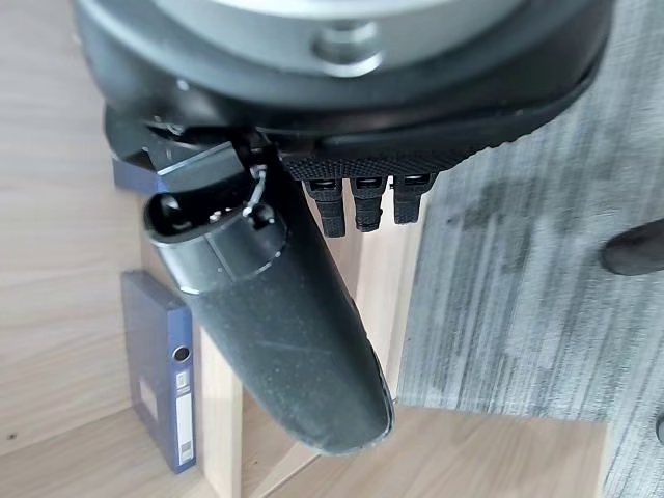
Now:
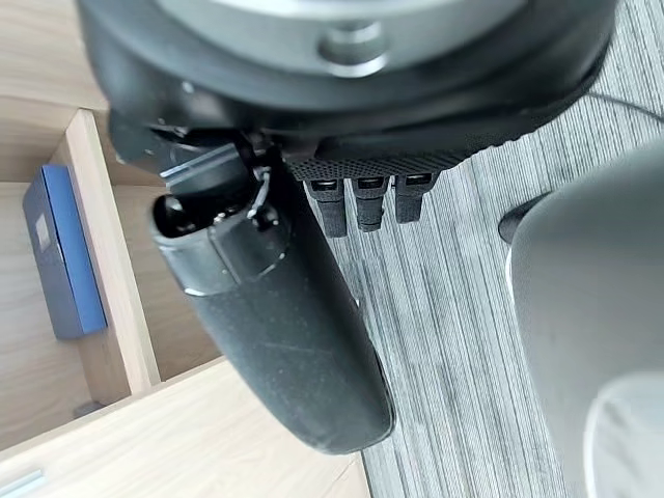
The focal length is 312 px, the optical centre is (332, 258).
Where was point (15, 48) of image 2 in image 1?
out of view
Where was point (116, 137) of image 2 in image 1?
on the gripper
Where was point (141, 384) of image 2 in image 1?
hidden
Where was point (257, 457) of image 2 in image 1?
hidden
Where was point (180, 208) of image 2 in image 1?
on the gripper
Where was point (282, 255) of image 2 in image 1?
moved
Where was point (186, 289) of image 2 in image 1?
on the gripper
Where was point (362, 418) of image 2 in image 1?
on the gripper
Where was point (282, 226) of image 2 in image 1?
on the gripper
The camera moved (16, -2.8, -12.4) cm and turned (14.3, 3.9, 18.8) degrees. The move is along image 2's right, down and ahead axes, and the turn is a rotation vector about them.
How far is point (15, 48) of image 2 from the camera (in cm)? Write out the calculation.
Match in image 1: out of view, so can't triangulate
Depth by eye ~ 33.2 cm
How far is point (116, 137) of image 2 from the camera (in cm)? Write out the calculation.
Match in image 1: it moves with the camera, so can't triangulate
Depth by eye ~ 6.1 cm
